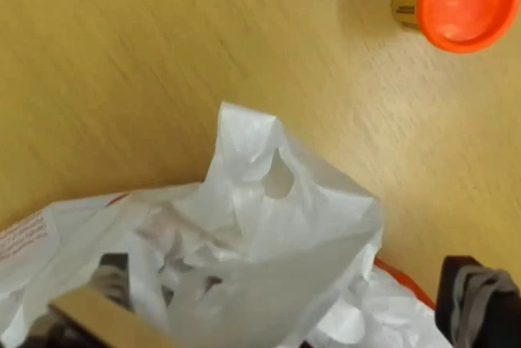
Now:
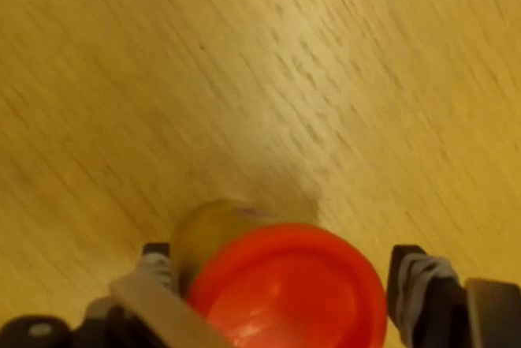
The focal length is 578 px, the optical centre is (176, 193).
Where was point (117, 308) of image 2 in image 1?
on the gripper
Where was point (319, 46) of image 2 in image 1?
out of view
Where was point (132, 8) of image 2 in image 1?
out of view
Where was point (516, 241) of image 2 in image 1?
out of view
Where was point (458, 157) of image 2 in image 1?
out of view
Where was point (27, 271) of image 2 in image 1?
out of view
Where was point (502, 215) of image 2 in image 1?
out of view
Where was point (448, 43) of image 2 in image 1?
out of view
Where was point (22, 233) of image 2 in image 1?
out of view
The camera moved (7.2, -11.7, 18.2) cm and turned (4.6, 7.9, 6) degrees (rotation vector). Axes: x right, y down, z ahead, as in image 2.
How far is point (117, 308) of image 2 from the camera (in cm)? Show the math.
Match in image 1: it moves with the camera, so can't triangulate
Depth ≈ 12.3 cm
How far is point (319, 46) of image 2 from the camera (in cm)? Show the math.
Match in image 1: out of view, so can't triangulate
Depth ≈ 17.6 cm
